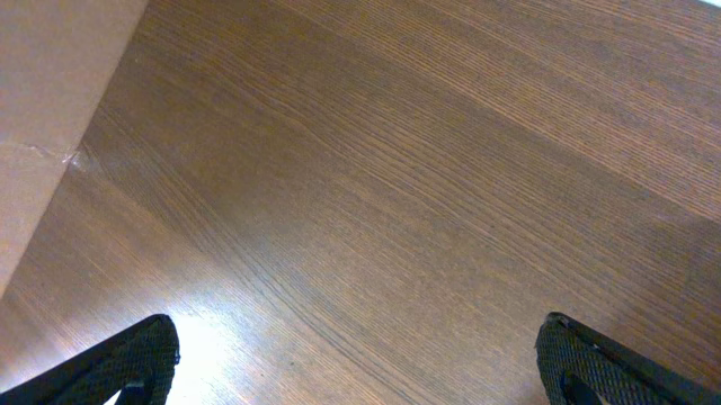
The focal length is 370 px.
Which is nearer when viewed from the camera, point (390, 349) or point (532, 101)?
point (532, 101)

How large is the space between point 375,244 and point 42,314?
45.5 cm

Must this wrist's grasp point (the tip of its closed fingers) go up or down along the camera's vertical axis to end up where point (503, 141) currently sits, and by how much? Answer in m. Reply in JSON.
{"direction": "up", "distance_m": 0.090}

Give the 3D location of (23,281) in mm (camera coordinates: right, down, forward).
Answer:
(-451, 104, 482)

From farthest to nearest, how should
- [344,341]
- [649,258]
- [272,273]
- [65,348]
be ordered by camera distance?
1. [65,348]
2. [272,273]
3. [344,341]
4. [649,258]

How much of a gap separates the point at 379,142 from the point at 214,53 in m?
0.226

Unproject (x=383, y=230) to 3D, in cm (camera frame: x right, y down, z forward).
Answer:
(2.1, 2.5, 35.1)

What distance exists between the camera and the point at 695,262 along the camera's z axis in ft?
0.924

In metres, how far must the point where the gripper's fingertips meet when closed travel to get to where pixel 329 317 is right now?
0.279

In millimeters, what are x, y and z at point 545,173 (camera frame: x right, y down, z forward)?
(159, -26, 315)

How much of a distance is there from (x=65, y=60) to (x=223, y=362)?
385 millimetres

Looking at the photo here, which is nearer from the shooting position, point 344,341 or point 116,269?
point 344,341

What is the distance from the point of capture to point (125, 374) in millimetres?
75

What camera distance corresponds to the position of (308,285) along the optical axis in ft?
1.211

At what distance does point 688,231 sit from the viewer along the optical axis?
0.284 meters

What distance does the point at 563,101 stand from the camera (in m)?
0.315

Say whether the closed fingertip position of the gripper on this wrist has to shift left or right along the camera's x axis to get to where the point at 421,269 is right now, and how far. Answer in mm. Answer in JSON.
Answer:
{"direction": "right", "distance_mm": 56}

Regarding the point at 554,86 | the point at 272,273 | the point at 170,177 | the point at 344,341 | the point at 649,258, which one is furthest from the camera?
the point at 170,177

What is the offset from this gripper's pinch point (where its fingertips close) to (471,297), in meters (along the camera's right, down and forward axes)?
(0.099, 0.050, 0.230)

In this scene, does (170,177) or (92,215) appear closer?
(170,177)

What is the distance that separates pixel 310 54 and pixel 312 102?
0.053 m

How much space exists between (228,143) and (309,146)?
0.323ft

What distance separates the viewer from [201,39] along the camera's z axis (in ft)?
1.395

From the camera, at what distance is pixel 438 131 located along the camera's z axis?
343mm

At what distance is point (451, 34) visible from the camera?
0.345m

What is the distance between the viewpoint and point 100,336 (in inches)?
17.31

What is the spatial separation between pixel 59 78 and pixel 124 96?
64 mm
